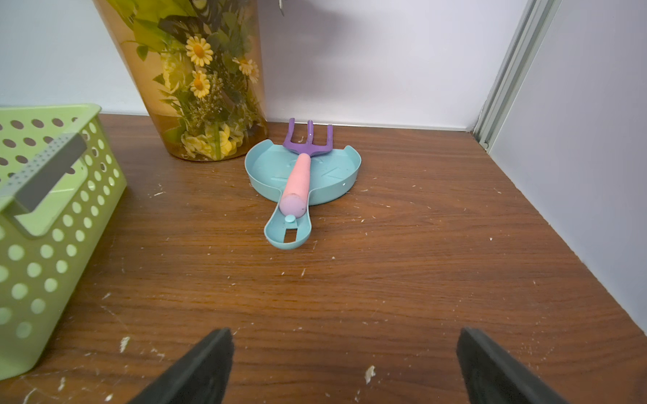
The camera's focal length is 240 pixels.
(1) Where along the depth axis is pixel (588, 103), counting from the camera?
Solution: 29.3 cm.
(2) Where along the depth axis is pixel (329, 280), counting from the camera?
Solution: 21.5 cm.
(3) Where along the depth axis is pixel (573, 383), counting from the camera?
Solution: 15.8 cm.
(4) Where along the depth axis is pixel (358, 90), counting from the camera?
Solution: 43.6 cm.
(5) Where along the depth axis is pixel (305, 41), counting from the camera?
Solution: 39.9 cm.
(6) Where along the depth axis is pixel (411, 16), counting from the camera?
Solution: 37.7 cm.
